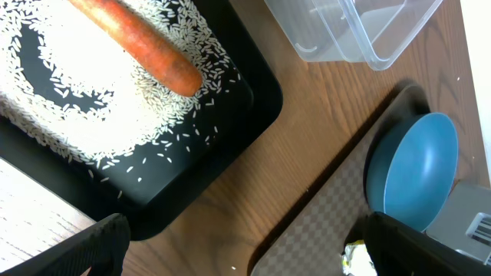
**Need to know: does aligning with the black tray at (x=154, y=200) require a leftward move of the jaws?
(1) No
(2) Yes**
2

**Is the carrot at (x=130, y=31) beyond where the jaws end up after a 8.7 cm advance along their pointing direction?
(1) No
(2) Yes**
2

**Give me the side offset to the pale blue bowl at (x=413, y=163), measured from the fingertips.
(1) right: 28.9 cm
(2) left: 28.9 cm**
1

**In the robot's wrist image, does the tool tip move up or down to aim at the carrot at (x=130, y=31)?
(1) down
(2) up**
2

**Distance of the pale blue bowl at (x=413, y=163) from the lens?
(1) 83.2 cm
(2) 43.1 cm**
2

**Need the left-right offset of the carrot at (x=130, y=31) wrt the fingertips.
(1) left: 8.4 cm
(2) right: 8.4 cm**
1

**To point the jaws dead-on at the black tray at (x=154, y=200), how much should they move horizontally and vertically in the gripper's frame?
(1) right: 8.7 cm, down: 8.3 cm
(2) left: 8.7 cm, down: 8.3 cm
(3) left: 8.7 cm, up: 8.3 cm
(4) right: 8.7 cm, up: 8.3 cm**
2

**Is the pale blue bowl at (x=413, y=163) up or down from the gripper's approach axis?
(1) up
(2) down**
2

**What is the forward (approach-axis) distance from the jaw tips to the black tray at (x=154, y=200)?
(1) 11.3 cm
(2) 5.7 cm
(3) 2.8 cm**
1

